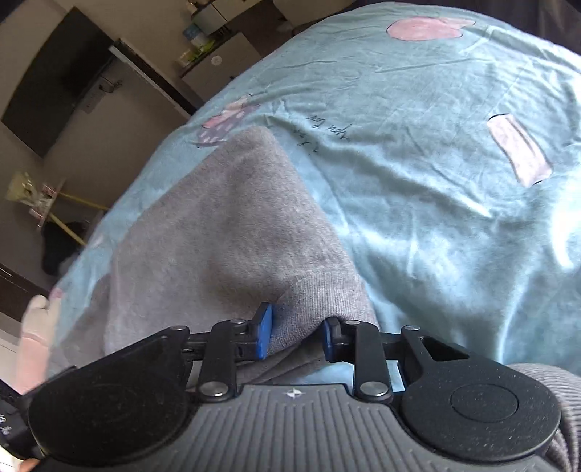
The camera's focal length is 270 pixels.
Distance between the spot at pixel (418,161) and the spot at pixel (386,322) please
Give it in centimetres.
Approx. 12.9 cm
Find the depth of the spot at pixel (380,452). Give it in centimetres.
Approx. 3.7 cm
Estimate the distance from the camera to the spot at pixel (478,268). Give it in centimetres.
Approx. 12.8 cm
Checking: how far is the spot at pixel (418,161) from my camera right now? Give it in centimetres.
Approx. 19.2 cm
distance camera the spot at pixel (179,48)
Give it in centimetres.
Approx. 125.9 cm
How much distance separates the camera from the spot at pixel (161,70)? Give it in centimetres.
Approx. 120.6 cm
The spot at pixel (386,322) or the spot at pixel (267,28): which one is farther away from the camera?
The spot at pixel (267,28)
